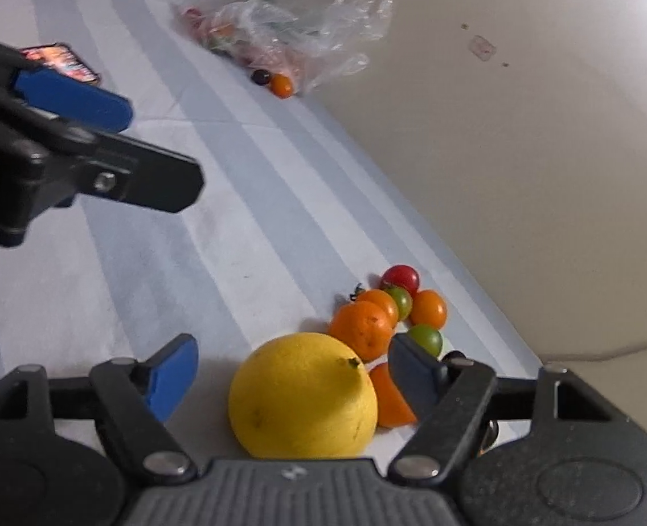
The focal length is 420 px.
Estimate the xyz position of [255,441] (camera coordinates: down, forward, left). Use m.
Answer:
(0.066, 0.147, 0.024)

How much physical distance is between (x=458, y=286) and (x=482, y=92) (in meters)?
0.242

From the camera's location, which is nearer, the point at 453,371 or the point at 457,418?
the point at 457,418

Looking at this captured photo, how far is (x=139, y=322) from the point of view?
0.596 ft

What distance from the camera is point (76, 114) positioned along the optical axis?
0.444 feet

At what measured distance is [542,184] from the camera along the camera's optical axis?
44.5 centimetres

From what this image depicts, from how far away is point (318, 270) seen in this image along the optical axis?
299mm

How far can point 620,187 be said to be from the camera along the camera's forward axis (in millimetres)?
387

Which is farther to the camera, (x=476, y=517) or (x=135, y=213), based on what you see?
(x=135, y=213)

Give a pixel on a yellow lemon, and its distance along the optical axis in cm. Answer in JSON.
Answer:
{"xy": [304, 397], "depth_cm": 14.7}

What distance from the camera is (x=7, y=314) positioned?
0.139 metres

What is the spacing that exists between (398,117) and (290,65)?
16.1 centimetres

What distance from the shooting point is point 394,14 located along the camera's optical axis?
518 mm

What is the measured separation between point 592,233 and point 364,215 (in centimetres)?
26.8

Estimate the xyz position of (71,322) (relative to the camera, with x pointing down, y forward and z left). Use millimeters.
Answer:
(27, 159, 107)

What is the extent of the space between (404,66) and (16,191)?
1.817 ft

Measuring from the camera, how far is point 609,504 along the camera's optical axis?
0.045 meters

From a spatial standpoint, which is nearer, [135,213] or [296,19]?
[135,213]
